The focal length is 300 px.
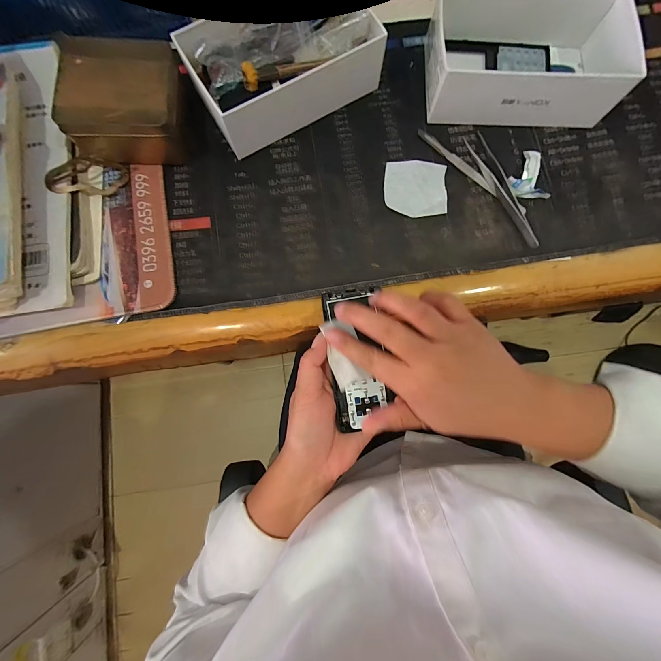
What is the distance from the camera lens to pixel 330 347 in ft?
0.863

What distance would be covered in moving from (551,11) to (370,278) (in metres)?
0.321

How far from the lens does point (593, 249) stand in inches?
11.54

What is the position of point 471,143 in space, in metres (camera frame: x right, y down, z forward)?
(0.144, -0.191, 0.305)

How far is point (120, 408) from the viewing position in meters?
1.017

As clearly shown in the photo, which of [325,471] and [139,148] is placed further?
[139,148]

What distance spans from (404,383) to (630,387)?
6.84 inches

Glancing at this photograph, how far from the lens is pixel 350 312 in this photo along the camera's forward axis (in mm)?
226

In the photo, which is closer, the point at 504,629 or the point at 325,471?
the point at 504,629

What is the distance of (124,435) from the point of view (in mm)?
1011

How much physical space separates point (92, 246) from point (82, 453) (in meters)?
0.934

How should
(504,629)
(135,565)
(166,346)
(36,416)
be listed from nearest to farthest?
(504,629), (166,346), (36,416), (135,565)

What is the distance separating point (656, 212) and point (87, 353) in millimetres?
566

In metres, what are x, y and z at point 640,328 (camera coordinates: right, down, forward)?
(1.147, -0.007, 1.108)

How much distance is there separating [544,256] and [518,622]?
0.280m

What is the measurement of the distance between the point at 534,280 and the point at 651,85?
0.262 m

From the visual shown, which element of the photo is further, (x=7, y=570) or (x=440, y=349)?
(x=7, y=570)

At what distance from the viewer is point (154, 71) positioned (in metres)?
0.263

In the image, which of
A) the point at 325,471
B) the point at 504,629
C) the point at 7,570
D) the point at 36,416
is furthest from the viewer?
the point at 36,416

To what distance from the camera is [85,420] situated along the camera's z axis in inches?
36.47

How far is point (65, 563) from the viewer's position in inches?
30.68

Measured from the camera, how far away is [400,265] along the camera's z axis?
0.285 metres

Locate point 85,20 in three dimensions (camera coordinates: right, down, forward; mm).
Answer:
(-242, -305, 295)
